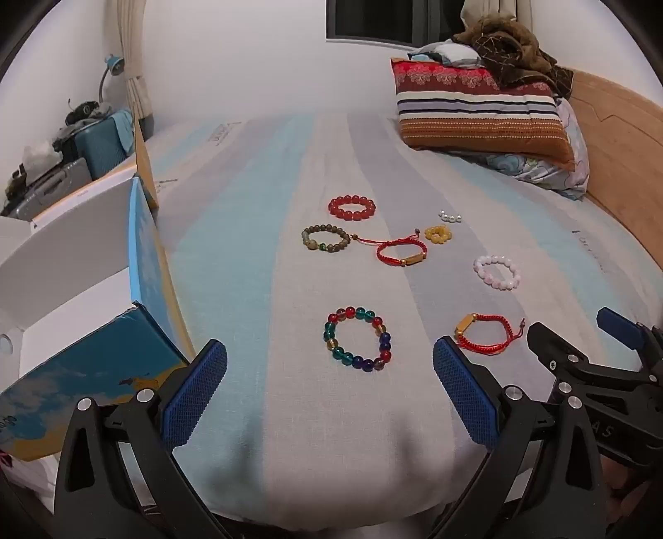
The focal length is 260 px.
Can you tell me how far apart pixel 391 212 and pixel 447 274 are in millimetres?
154

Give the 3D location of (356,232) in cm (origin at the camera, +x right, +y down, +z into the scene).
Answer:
(3.7, -5.4, 34.5)

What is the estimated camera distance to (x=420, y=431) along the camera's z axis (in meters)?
0.157

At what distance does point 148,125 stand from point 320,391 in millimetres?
1580

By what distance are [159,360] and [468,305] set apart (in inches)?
11.43

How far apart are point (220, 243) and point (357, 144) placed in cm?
62.0

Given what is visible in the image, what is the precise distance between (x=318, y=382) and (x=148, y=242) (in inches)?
7.88

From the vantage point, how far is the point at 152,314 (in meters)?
0.118

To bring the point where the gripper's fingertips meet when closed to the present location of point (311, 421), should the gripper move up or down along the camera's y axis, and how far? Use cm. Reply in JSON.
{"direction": "down", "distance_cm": 7.7}

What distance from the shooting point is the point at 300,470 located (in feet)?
0.451

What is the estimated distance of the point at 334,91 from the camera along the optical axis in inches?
39.18

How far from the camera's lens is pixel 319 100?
40.25 inches

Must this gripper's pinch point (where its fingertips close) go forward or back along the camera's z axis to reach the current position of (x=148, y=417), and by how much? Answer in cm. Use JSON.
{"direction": "back", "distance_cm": 7.9}

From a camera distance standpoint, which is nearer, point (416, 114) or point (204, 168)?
point (204, 168)

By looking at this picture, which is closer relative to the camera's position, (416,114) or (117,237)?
(117,237)

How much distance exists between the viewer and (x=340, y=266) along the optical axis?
293mm

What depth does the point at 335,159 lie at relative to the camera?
0.631 m

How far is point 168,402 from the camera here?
5.9cm

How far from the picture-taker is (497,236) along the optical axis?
0.355 metres

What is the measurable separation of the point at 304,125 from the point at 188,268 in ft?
2.831

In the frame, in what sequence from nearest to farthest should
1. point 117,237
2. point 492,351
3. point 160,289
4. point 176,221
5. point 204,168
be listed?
point 160,289 < point 492,351 < point 117,237 < point 176,221 < point 204,168

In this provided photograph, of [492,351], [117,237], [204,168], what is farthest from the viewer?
[204,168]

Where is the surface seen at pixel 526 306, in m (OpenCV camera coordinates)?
(0.245, 0.042, 0.246)

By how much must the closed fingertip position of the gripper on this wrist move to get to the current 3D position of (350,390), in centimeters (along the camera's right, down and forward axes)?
(1.7, 5.9, 5.6)

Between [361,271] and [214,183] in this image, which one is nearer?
[361,271]

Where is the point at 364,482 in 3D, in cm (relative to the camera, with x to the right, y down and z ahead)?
(2.4, 14.6, 13.1)

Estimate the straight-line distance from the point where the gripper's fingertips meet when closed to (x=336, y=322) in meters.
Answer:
0.106
